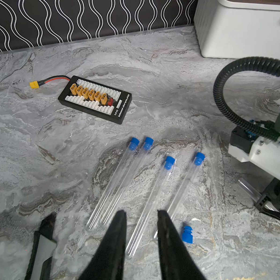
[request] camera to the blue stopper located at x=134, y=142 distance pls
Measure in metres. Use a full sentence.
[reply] Looking through the camera, the blue stopper located at x=134, y=142 is about 0.296 metres away.
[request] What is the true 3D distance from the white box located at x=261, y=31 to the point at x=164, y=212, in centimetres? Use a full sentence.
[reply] The Euclidean distance from the white box located at x=261, y=31 to the point at x=164, y=212 measures 44.5 centimetres.
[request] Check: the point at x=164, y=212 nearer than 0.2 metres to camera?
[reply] Yes
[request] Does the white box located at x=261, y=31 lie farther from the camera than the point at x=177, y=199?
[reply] Yes
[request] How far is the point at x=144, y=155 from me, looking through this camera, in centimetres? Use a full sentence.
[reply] The point at x=144, y=155 has a depth from the camera of 29.8 centimetres.
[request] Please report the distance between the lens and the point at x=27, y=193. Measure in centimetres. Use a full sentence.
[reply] From where the picture was taken, the point at x=27, y=193 is about 27.1 centimetres away.
